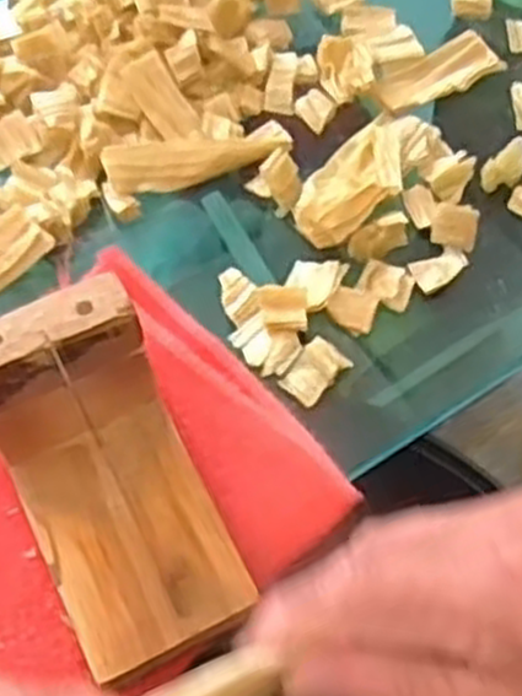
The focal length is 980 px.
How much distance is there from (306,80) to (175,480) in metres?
0.23

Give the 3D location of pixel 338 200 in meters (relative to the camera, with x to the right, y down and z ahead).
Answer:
(0.034, -0.064, 0.423)

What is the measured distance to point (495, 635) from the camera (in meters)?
0.23

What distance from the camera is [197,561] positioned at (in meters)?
0.35

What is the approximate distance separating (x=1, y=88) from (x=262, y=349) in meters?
0.19

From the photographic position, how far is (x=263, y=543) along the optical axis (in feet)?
1.21

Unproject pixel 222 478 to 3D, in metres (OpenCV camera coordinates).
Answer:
(-0.014, 0.050, 0.381)

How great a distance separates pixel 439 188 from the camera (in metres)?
0.45

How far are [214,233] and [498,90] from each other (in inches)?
10.85

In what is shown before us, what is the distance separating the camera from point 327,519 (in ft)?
1.21

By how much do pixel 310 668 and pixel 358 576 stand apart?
3.3 cm

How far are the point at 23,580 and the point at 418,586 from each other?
175mm

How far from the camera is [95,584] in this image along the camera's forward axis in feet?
1.13

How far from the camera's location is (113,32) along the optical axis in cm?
48.9

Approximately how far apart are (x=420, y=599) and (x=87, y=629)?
0.458 feet

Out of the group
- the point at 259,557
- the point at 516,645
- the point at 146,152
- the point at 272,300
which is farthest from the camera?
the point at 146,152

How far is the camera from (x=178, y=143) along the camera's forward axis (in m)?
0.46

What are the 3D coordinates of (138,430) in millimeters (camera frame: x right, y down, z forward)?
(-45, 30, 370)

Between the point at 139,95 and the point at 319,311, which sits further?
the point at 139,95

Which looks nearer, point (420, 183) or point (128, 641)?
point (128, 641)

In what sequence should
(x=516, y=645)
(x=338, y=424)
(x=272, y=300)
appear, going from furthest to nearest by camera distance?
1. (x=338, y=424)
2. (x=272, y=300)
3. (x=516, y=645)

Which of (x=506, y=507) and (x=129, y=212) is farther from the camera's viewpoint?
(x=129, y=212)

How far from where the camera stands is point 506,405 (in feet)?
2.62
